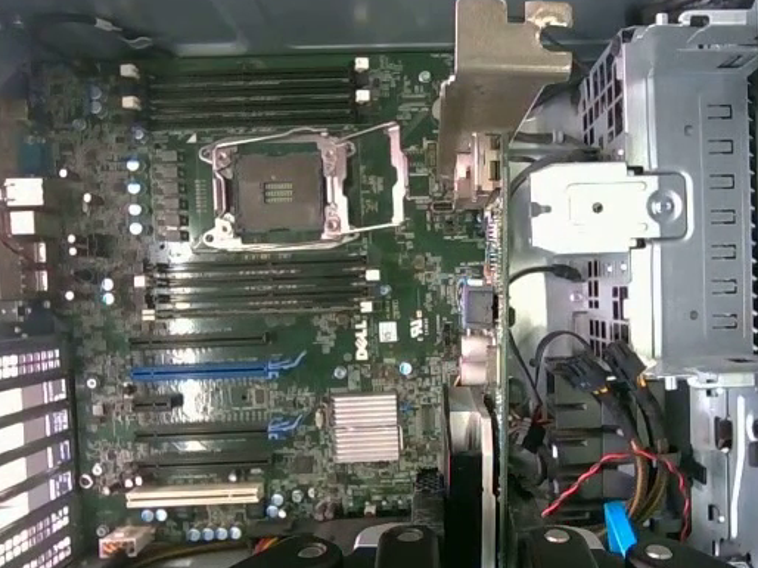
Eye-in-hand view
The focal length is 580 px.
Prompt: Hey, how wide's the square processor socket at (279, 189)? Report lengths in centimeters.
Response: 5.6 cm

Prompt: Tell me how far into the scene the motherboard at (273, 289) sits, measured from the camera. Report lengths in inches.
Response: 15.1 in

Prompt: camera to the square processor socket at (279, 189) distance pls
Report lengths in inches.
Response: 15.1 in

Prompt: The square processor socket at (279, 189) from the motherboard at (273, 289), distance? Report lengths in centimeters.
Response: 6.6 cm

